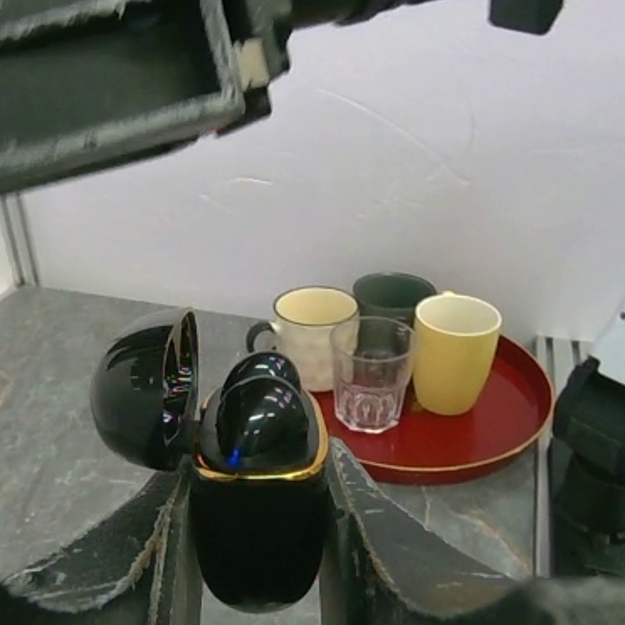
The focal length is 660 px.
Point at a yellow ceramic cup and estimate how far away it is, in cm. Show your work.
Location: (457, 326)
Edge pixels: (455, 414), (459, 295)
Span in pixels = √((459 - 455)² + (414 - 295)²) = 119 px
Physical span ≈ 11.9 cm
Distance from the camera = focal length · physical span / span in pixels = 660 · 11.9 / 119 = 66.0 cm
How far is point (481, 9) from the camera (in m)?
0.645
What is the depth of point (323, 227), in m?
0.811
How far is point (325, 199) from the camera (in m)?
0.793
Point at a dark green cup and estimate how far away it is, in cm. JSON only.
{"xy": [390, 294], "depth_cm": 72.2}
